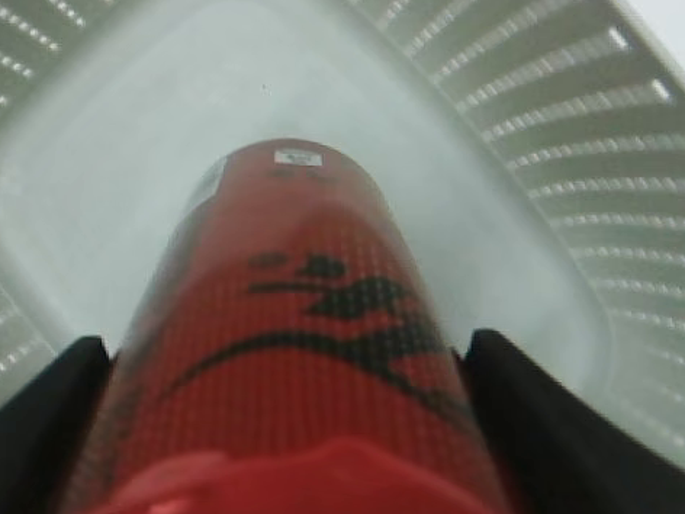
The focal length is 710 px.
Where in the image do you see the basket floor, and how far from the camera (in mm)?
(121, 183), 204 mm

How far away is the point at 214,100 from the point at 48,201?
57mm

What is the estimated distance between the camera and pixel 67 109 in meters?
0.200

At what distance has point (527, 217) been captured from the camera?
21.3 centimetres

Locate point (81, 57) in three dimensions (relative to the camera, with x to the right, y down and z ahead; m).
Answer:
(-0.074, -0.057, 0.199)

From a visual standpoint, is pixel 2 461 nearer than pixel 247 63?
Yes

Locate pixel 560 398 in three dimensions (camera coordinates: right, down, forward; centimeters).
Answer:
(2.9, 1.9, 9.7)

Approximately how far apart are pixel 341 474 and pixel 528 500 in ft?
0.117

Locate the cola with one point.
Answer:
(295, 401)

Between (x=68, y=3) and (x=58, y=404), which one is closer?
(x=58, y=404)

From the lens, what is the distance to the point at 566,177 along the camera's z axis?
0.204 meters

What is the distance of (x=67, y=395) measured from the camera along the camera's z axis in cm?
9.5

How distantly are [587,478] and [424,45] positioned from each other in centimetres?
14.6

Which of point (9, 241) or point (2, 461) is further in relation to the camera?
point (9, 241)

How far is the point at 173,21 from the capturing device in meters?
0.199

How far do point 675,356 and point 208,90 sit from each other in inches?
6.06

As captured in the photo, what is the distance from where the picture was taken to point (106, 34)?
19.8 cm

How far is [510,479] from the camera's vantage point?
0.323 feet

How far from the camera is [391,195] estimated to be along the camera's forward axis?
0.681 ft
